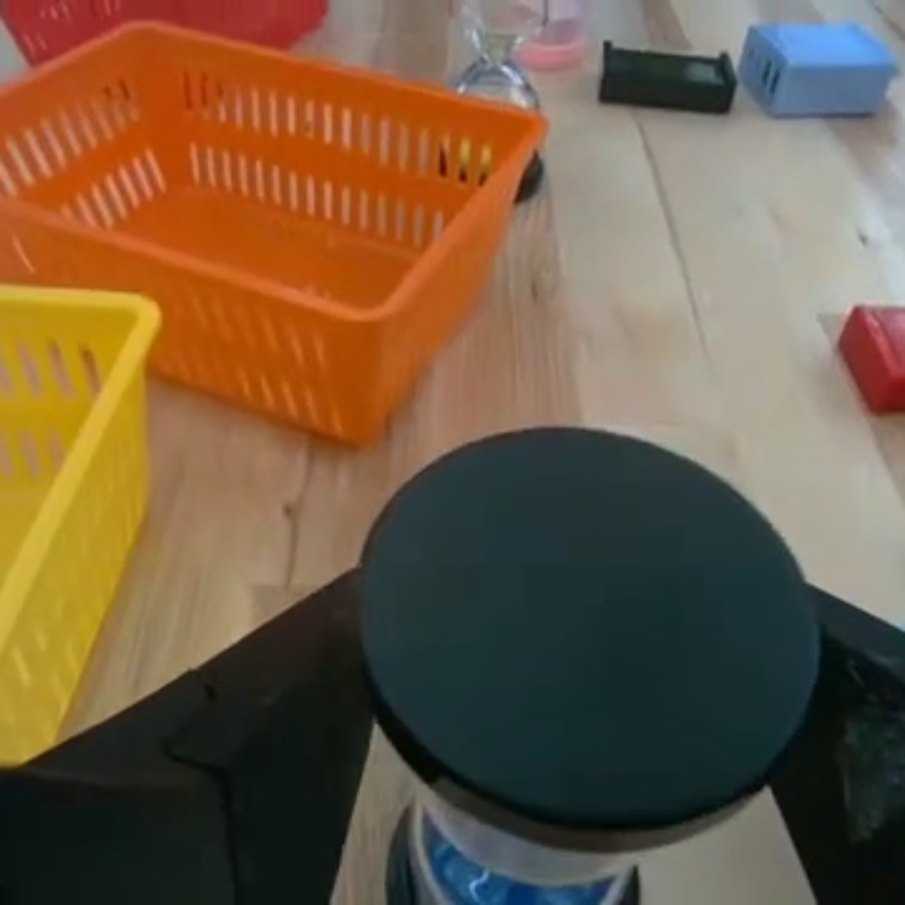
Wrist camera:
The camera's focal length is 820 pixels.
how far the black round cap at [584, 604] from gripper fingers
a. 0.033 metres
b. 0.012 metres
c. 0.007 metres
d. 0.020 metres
a
